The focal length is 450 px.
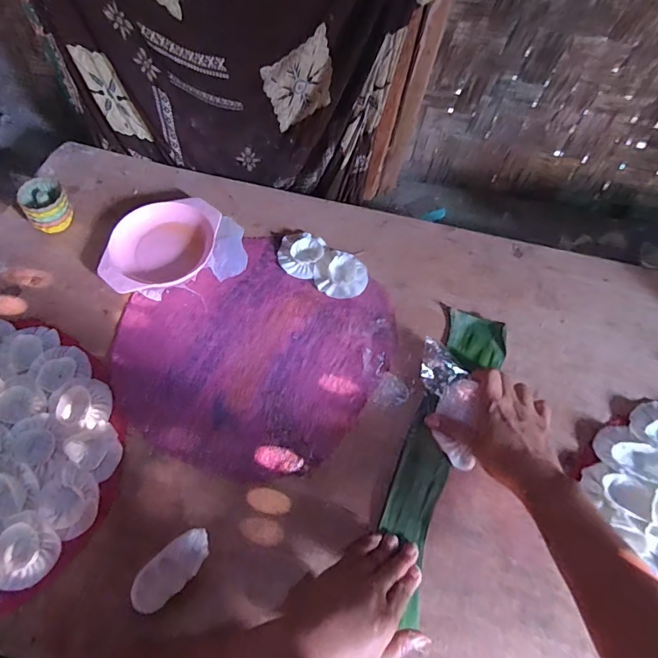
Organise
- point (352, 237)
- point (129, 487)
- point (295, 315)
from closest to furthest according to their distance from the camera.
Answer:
point (129, 487)
point (295, 315)
point (352, 237)

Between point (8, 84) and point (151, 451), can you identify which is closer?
point (151, 451)

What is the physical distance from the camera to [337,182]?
67.9cm

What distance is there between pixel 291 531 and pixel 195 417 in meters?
0.163

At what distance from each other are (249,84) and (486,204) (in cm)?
47.7

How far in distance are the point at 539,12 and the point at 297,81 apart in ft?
1.034

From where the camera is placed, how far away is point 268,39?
0.512 m

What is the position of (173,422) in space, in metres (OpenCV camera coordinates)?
(-0.189, 0.109, 0.527)

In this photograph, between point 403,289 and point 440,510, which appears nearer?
point 440,510

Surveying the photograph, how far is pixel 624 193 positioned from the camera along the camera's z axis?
805 millimetres

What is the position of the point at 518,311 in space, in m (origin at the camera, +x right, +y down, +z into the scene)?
(0.244, -0.029, 0.649)

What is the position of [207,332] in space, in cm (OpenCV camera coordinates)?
(-16.4, 0.2, 58.2)

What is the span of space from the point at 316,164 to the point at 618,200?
514 mm

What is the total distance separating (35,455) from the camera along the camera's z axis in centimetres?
48.2

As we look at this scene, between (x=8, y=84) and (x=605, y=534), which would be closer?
(x=605, y=534)

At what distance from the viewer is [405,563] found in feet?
1.624

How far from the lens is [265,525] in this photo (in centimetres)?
50.1

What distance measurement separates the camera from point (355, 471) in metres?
0.536

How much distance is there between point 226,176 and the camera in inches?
28.27

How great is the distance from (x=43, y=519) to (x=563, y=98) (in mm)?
859

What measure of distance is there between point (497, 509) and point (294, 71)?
56.0cm

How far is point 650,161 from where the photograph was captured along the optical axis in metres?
0.751

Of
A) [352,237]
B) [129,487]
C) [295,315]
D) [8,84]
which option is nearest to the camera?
[129,487]
